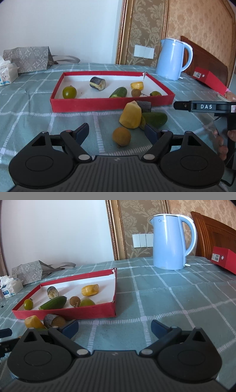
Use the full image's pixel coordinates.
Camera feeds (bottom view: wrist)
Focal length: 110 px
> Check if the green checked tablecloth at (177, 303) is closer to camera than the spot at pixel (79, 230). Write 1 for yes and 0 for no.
1
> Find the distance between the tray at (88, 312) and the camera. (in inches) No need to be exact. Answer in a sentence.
The camera is separated from the tray at (88, 312) by 8 inches.
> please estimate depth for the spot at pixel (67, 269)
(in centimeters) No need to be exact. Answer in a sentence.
The camera sees the spot at pixel (67, 269) at a depth of 64 centimeters.
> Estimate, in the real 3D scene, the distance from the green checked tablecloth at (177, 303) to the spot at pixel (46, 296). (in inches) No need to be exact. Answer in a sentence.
The distance separating the green checked tablecloth at (177, 303) and the spot at pixel (46, 296) is roughly 16 inches.
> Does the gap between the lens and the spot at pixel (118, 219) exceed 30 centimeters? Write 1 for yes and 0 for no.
1
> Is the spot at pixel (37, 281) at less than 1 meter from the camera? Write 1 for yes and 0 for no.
1
